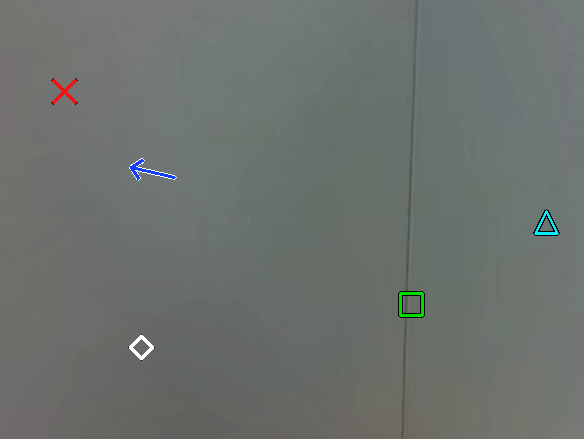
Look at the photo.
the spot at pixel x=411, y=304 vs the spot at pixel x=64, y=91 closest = spot at pixel x=64, y=91
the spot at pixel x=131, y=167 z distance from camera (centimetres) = 44.5
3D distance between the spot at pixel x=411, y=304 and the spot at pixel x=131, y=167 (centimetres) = 26.2
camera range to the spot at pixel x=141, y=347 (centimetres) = 45.2
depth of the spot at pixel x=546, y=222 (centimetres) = 79.4
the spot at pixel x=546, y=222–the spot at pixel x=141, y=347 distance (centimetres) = 45.2
